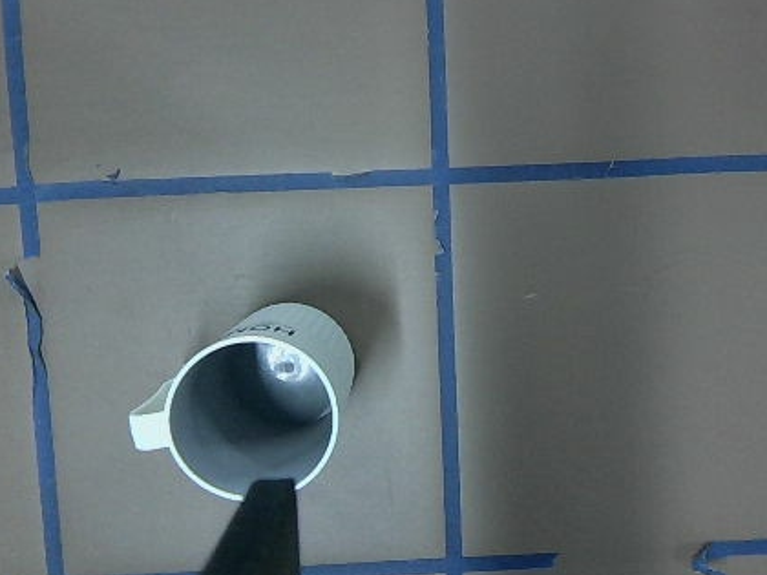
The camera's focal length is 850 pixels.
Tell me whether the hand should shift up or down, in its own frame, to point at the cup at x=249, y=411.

down

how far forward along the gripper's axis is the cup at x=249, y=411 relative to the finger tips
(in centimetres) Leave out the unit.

32.9

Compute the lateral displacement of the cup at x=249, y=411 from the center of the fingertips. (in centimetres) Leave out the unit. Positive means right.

-15.3

